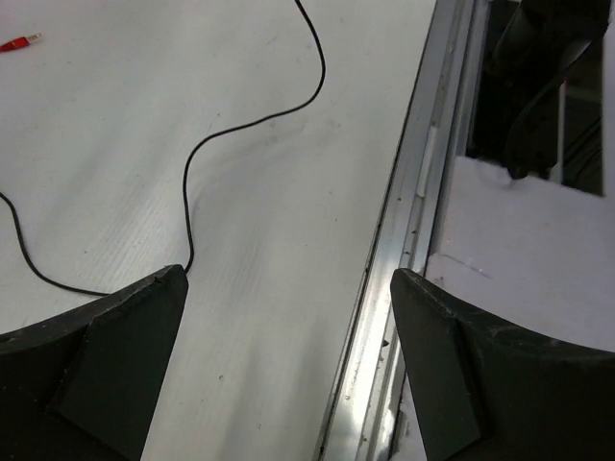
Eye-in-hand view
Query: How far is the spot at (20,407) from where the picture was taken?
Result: 65 mm.
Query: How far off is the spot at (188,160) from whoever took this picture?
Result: 305 mm.
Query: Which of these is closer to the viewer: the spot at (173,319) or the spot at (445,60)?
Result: The spot at (173,319).
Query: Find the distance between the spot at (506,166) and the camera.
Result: 299 mm.
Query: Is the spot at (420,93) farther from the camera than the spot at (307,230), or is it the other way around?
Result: The spot at (420,93).
